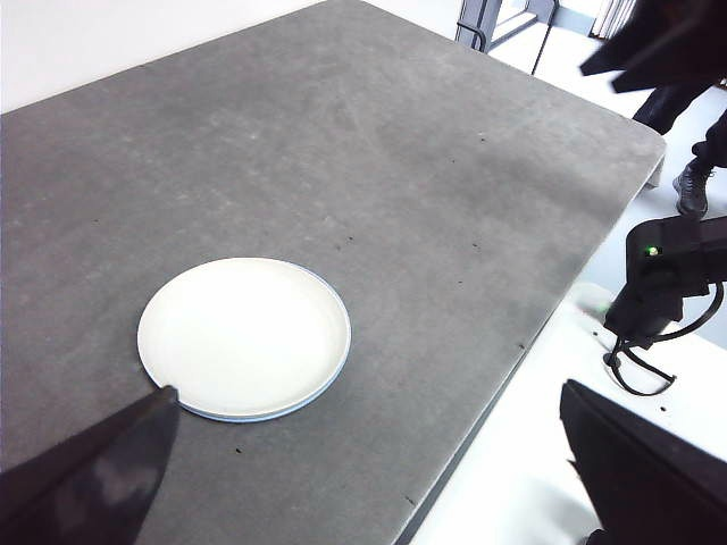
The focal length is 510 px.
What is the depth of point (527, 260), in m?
0.679
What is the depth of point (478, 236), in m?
0.698
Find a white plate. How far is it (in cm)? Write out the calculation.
Position in the image: (245, 334)
Opposite edges: (138, 340), (349, 340)
Size in the image = 349 − 138 = 211 px
True size ≈ 21.2 cm
Distance from the camera = focal length × true size ÷ size in the image = 510 × 21.2 ÷ 211 = 51.2 cm
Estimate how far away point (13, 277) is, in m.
0.561
